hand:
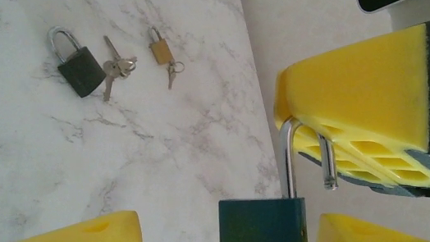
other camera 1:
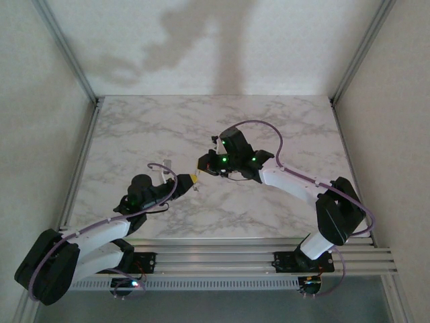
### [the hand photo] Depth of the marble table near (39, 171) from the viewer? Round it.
0.20 m

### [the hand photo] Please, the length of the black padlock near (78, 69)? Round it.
0.05 m

